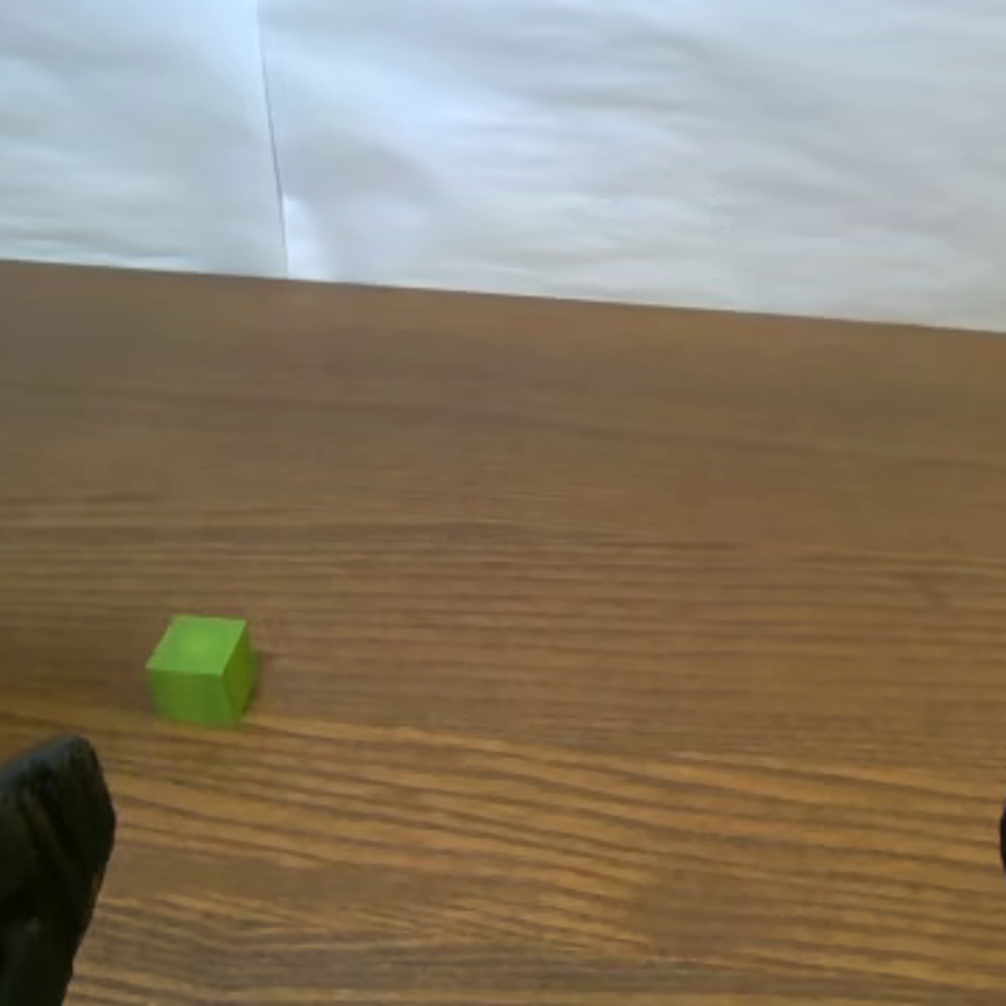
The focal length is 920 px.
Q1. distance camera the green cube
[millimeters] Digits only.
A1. 310

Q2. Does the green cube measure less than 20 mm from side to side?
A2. no

